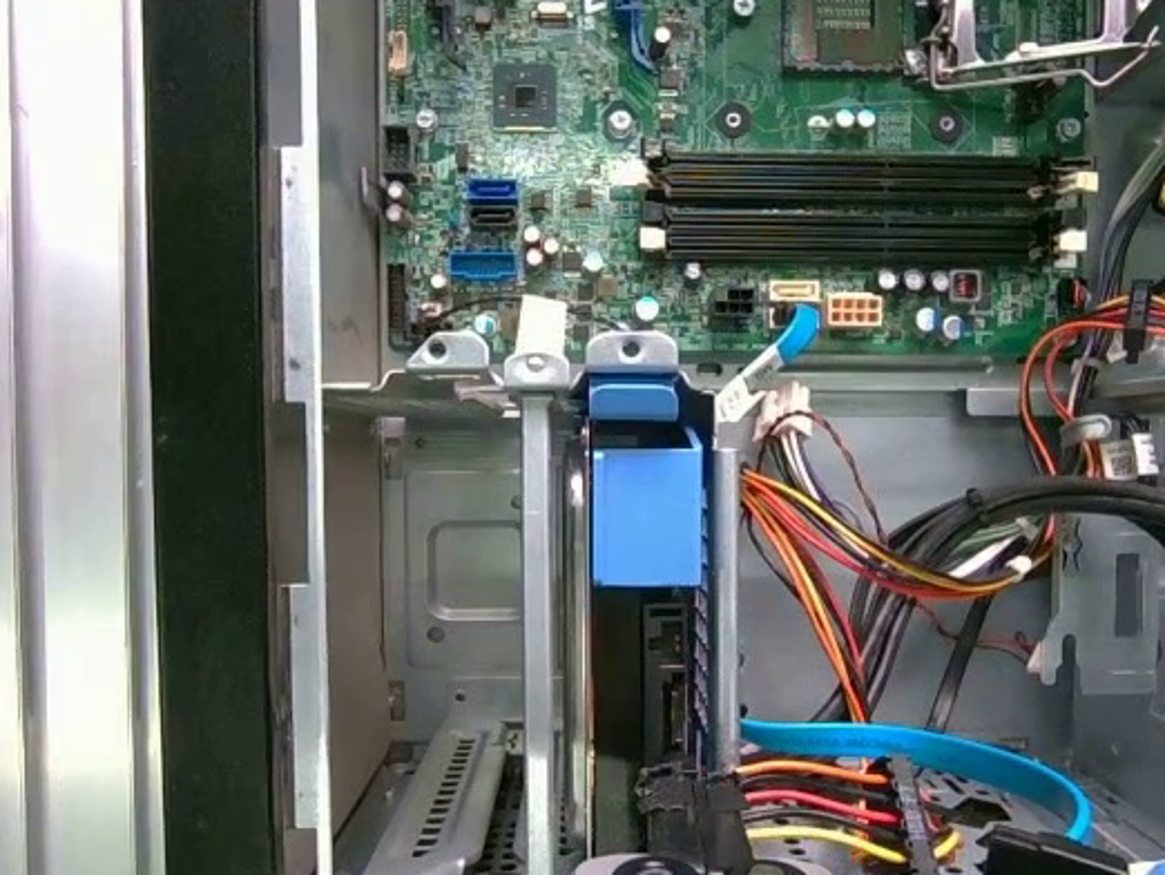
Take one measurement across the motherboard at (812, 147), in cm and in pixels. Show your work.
Real span: about 24.6 cm
Endpoints: (382, 147), (1081, 147)
Apparent span = 1081 - 382 = 699 px
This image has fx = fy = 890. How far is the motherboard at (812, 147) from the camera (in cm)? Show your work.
Distance from the camera = focal length * real span / apparent span = 890 * 24.6 / 699 = 31.3 cm
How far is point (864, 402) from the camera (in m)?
0.33
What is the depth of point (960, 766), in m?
0.20
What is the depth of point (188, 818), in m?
0.15
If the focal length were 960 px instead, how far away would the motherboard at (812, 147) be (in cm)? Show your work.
Distance from the camera = focal length * real span / apparent span = 960 * 24.6 / 699 = 33.8 cm
